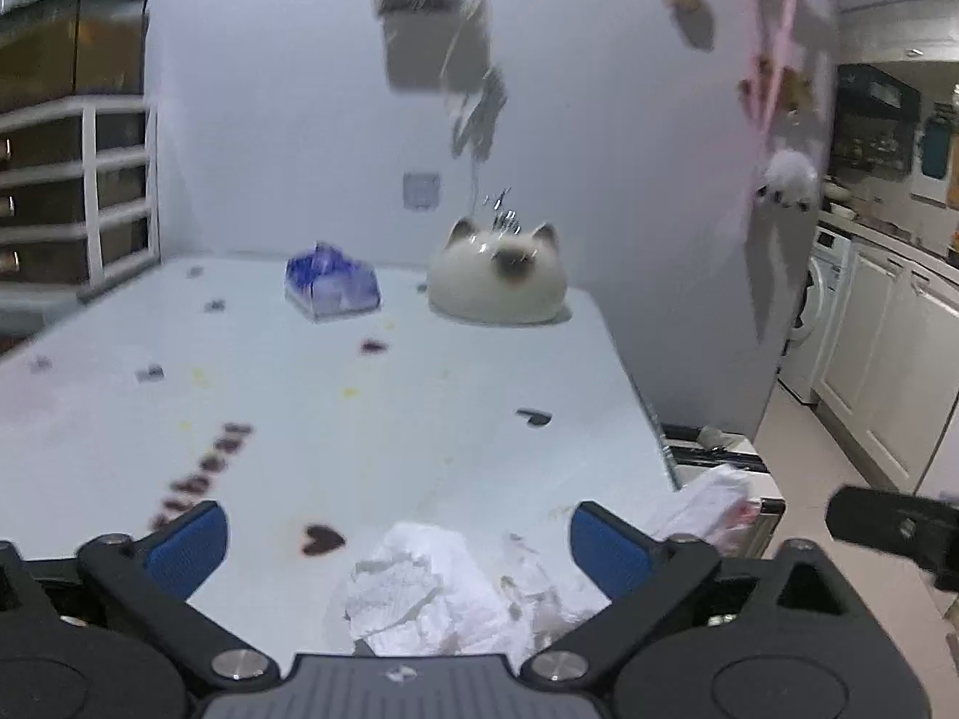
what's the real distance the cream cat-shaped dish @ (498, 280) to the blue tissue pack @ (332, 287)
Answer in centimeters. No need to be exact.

That's roughly 20 centimeters.

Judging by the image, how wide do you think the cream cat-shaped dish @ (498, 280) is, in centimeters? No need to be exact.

Around 12 centimeters across.

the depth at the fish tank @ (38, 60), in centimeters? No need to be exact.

Depth: 57 centimeters.

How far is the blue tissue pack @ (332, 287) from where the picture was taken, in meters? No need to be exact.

Close to 0.64 meters.

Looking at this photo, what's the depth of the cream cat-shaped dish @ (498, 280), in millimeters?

Its depth is about 620 millimeters.

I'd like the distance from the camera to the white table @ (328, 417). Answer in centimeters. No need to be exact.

It's 45 centimeters away.

